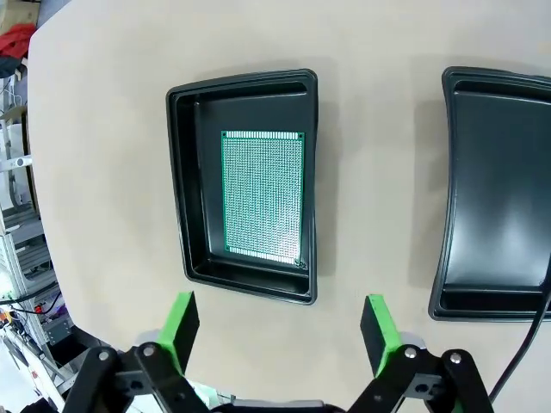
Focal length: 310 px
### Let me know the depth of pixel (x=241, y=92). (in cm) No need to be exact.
Pixel (x=241, y=92) sits about 25 cm away.

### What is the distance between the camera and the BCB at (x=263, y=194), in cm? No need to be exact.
About 28 cm from the camera.

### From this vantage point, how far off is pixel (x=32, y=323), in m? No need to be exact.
Somewhere near 1.13 m.

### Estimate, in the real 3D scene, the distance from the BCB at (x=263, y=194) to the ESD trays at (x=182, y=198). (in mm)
I get 77 mm.

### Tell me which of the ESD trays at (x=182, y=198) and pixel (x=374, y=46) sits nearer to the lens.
pixel (x=374, y=46)

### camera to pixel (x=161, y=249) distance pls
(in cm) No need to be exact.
That's 35 cm.

